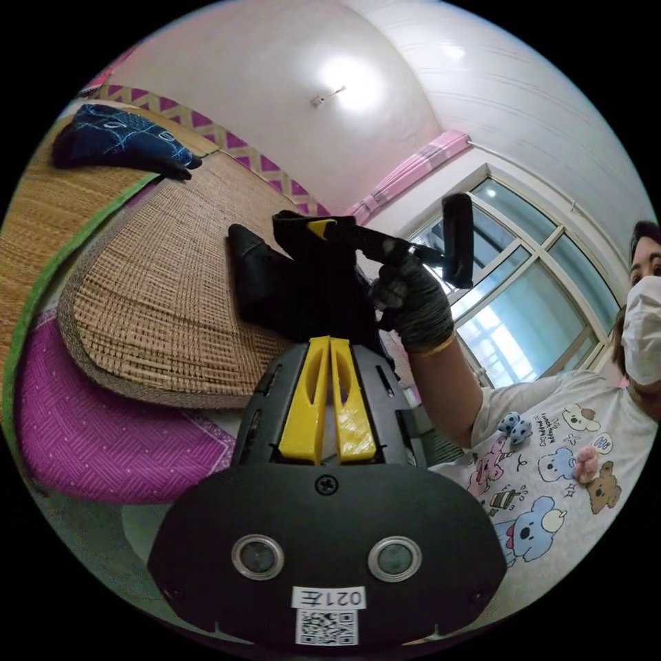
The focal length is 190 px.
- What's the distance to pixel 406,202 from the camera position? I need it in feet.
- 5.8ft.
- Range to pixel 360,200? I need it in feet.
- 6.7ft.
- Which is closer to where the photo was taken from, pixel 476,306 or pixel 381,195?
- Pixel 476,306.
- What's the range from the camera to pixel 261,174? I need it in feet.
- 4.9ft.
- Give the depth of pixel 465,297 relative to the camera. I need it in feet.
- 4.7ft.
